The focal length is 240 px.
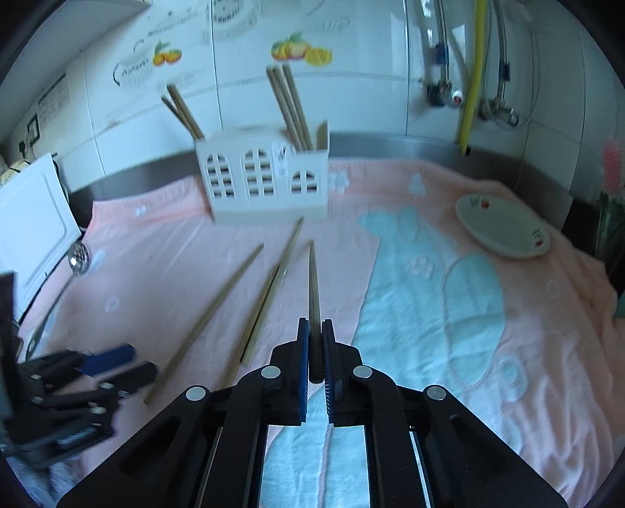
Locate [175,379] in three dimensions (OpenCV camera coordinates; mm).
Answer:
(-123, 103, 175)

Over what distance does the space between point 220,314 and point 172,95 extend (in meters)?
0.278

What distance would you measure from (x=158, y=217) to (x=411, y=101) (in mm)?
514

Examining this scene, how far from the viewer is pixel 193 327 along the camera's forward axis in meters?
0.219

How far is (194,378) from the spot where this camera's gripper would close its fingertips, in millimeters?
131

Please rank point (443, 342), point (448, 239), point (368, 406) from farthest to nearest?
point (448, 239) > point (443, 342) > point (368, 406)

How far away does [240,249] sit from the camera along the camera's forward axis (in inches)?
12.40

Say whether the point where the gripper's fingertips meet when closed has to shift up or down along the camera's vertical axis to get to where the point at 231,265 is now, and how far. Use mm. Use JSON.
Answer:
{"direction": "up", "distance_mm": 37}

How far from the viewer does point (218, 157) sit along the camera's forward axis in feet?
0.970

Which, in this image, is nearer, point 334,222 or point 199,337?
point 199,337

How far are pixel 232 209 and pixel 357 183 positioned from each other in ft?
0.703

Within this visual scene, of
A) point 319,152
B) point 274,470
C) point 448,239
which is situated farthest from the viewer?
point 448,239

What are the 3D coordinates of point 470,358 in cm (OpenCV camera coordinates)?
(14.7, 8.6, 17.5)

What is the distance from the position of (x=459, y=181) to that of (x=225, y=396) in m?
0.471

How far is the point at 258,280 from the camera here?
0.269 meters

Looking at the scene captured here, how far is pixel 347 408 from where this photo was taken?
66 millimetres

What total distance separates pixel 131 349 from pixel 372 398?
211 mm

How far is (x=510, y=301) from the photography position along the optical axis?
0.216 metres

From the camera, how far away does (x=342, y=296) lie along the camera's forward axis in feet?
0.812

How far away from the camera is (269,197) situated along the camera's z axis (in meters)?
0.335

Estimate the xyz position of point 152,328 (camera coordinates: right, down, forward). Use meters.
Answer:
(-0.175, 0.069, 0.216)

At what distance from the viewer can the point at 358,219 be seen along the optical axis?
365 millimetres

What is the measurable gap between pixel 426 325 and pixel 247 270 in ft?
0.686

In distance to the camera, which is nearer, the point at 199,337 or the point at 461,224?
the point at 199,337

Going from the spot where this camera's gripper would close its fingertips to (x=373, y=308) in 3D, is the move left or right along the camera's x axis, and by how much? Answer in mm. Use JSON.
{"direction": "right", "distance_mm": 61}

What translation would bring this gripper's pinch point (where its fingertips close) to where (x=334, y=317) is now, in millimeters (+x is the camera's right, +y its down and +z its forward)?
(21, 13, 98)

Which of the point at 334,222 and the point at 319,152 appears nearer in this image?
the point at 319,152
